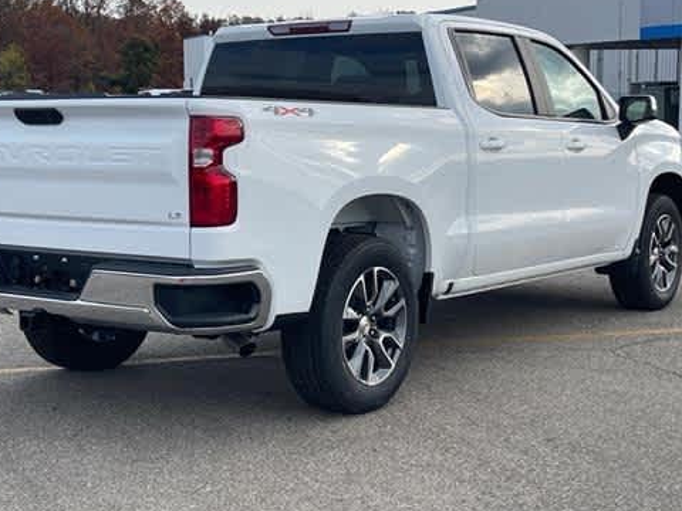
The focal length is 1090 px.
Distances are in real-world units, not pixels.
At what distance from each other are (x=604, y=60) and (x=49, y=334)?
155 feet

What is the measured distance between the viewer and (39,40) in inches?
2898

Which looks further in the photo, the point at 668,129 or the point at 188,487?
the point at 668,129

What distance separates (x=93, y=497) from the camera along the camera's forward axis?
4469mm

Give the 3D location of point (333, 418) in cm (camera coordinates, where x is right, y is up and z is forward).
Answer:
(-4, -82, 549)

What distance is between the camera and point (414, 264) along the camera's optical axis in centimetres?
596

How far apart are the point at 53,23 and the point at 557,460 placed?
77.7m

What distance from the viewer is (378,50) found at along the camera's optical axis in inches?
252

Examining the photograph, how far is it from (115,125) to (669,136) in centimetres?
494

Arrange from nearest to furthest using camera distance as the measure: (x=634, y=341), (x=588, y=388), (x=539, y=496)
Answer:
(x=539, y=496) < (x=588, y=388) < (x=634, y=341)

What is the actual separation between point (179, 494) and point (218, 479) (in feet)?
0.76

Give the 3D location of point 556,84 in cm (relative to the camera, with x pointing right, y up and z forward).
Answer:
(140, 112, 714)

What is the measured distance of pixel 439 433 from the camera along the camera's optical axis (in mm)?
5277

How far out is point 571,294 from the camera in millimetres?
9046

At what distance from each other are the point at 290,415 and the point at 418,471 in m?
1.04

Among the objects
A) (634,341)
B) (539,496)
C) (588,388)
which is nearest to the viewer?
(539,496)

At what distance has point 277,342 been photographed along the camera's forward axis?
735cm

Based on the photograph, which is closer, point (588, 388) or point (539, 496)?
point (539, 496)

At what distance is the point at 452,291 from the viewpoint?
20.2 ft

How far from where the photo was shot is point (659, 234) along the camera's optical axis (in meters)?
8.23

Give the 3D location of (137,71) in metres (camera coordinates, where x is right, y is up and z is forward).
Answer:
(-13.90, 12.55, 73.69)

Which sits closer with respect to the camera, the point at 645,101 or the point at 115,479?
the point at 115,479

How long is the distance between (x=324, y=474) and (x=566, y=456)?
1.10 meters
